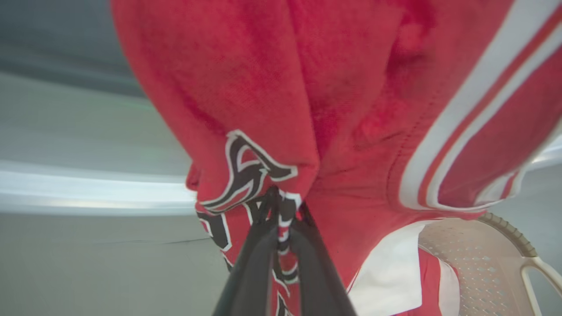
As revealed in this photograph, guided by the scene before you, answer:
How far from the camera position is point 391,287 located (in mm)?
218

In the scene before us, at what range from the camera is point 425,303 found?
229 mm

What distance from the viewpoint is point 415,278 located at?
0.22 metres

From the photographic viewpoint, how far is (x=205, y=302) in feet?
1.12

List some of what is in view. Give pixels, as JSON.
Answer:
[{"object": "red jersey", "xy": [307, 109]}]

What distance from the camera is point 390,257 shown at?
8.57 inches

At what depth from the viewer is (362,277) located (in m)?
0.21

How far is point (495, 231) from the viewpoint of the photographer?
7.80 inches
